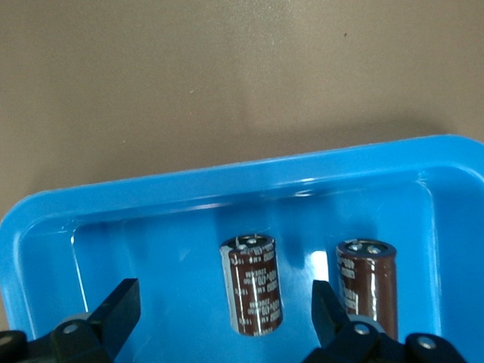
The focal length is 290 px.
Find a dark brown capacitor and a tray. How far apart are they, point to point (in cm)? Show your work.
Dark brown capacitor: at (367, 268), depth ≈ 14.4 cm
Tray: at (411, 194), depth ≈ 16.5 cm
Offset in the image plane ≈ 4.9 cm
Depth offset = 16.5 - 14.4 = 2.1 cm
Straight-line distance = √(offset in the image plane² + depth offset²) = √(4.9² + 2.1²) = 5.3 cm
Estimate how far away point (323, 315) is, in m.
0.13
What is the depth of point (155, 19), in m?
0.16
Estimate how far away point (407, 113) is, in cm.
16.1
